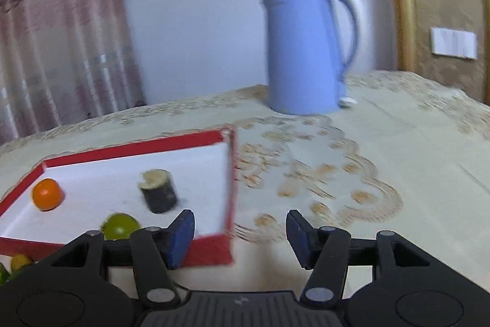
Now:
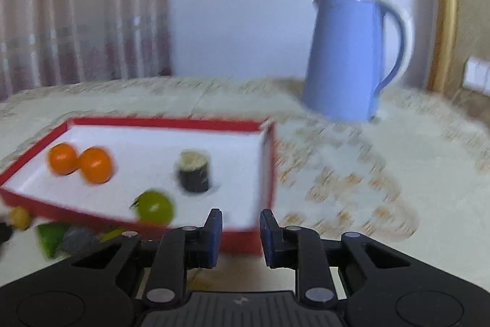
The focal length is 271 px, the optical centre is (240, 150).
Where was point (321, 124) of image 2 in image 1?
[287, 121]
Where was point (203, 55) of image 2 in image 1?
[173, 80]
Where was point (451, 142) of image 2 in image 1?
[428, 112]
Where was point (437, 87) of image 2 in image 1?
[407, 60]
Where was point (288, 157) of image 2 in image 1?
[254, 160]
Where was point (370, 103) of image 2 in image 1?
[336, 90]
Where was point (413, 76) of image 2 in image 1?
[382, 58]
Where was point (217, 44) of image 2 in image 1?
[184, 67]
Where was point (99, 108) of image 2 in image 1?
[73, 148]
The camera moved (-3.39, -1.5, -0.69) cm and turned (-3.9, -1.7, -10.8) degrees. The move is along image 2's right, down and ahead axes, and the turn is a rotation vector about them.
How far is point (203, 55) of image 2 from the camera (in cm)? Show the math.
In image 1: (173, 80)
Lens distortion: too large to triangulate
Estimated depth ≈ 129.4 cm
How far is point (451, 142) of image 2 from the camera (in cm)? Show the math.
In image 1: (428, 112)
Lens distortion: too large to triangulate
Estimated depth ≈ 39.6 cm
